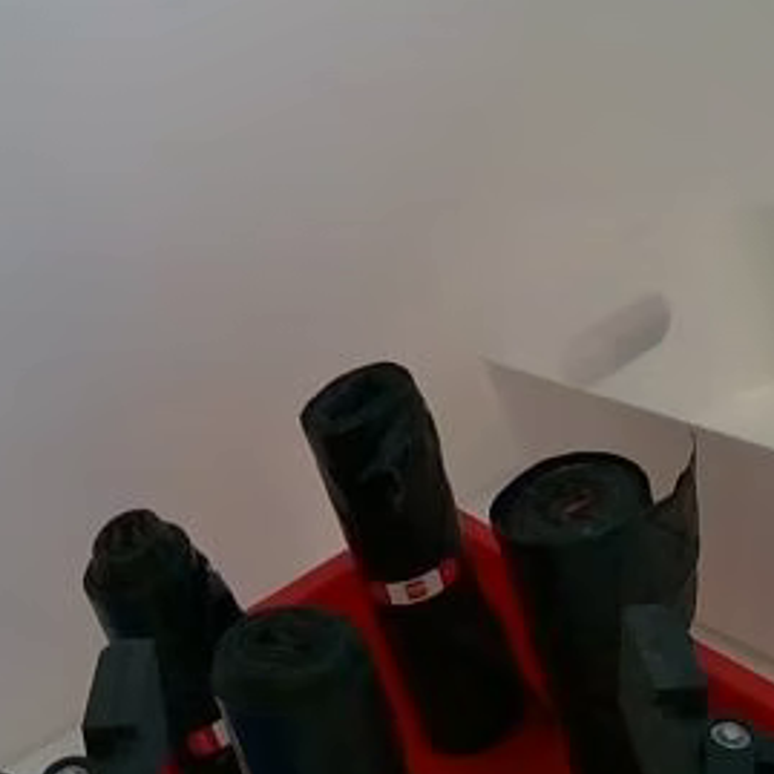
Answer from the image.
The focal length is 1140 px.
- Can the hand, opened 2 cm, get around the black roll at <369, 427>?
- nope
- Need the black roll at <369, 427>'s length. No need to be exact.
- 6 in
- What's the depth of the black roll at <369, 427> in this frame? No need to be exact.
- 15 in
